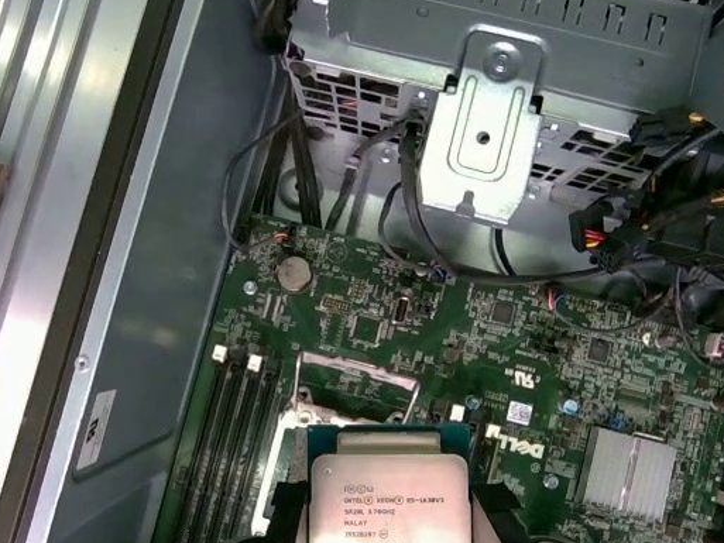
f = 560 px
1. So how far away from us is the surface at column 294, row 267 in this picture, in centimeters? Roughly is fine. Number only.
32
2. Which one is deeper in the image, the surface at column 79, row 106 or the surface at column 686, row 157?
surface at column 79, row 106
3. Of the surface at column 411, row 435 and the surface at column 535, row 337, which has the smaller depth?
surface at column 411, row 435
4. Need depth of the surface at column 357, row 162 from the camera. [centimeters] Roughly is fine. Number only.
35
